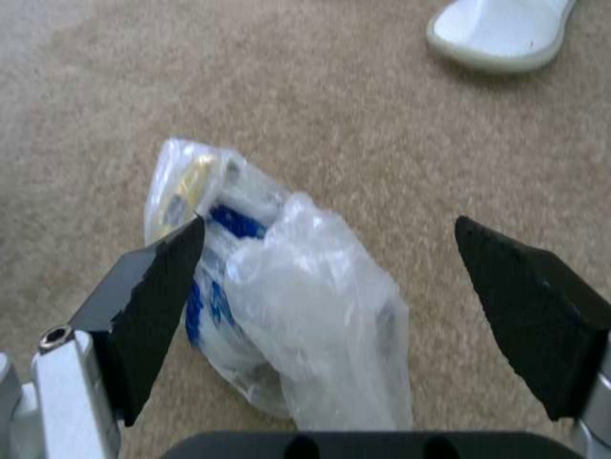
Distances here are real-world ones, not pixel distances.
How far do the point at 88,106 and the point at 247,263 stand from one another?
268 mm

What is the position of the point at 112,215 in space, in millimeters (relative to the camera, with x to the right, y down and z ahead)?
(-137, -8, 215)

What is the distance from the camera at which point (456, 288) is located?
0.558ft

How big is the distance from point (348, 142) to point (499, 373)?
0.494 ft

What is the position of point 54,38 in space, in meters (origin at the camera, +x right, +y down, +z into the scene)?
(-0.308, -0.177, 0.371)

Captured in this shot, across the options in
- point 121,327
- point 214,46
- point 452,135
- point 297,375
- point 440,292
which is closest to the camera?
point 121,327

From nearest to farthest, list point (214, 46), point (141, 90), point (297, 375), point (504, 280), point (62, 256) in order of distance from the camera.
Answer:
point (504, 280)
point (297, 375)
point (62, 256)
point (141, 90)
point (214, 46)

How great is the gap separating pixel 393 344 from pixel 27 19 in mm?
555

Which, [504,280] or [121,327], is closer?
[121,327]

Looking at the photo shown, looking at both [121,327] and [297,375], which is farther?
[297,375]

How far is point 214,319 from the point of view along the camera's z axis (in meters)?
0.132

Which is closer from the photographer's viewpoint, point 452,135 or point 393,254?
point 393,254

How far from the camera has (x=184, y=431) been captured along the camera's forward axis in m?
0.145

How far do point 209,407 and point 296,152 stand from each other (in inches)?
5.74

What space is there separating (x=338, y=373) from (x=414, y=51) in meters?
0.274

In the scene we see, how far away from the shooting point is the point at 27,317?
179mm

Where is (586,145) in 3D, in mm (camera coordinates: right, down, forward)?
(204, -47, 220)

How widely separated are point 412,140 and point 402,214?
60mm

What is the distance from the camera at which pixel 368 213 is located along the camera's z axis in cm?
20.2

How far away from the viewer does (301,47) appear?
320mm

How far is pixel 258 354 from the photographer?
134 millimetres

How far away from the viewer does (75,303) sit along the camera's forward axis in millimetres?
182

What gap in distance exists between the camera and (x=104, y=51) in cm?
34.5
